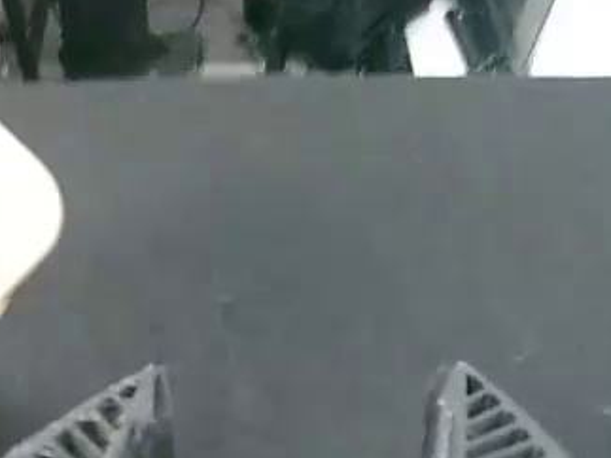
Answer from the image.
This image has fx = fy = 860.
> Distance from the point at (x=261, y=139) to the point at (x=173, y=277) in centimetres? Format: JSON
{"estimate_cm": 8.3}
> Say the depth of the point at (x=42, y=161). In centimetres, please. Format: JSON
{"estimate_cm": 37.8}
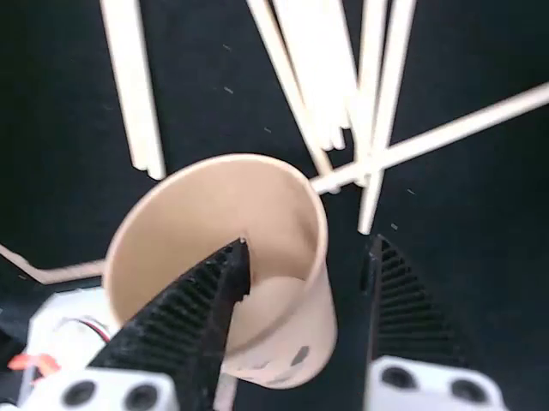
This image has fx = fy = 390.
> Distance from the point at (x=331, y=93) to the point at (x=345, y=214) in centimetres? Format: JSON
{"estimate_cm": 5.7}
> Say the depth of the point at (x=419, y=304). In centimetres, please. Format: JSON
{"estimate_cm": 9.8}
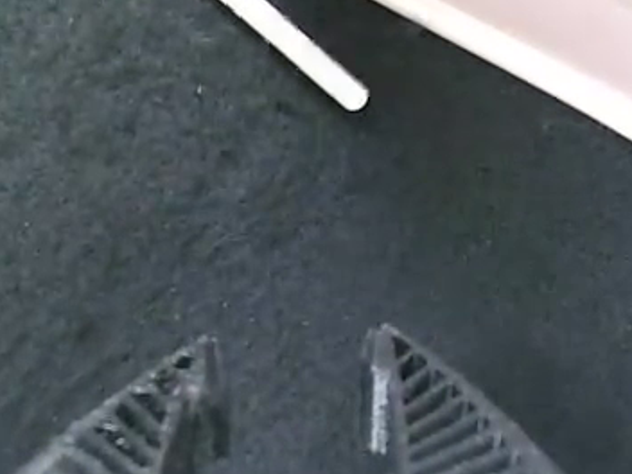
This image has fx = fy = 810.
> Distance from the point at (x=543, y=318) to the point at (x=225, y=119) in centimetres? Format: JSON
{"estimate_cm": 8.2}
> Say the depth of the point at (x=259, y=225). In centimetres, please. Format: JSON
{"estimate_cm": 17.6}
